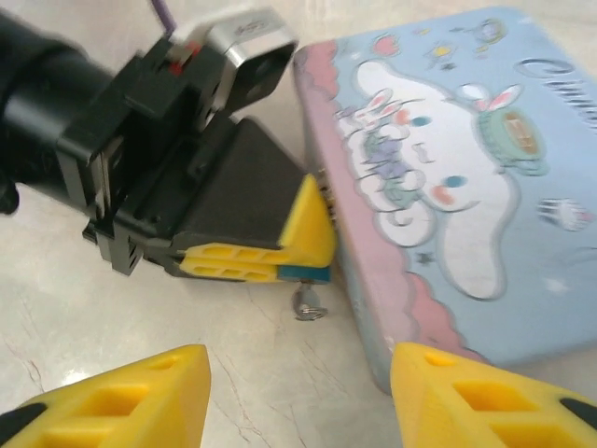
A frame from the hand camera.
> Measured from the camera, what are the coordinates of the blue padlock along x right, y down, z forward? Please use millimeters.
(5, 21, 164)
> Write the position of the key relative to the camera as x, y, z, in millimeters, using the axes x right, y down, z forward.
(8, 44, 201)
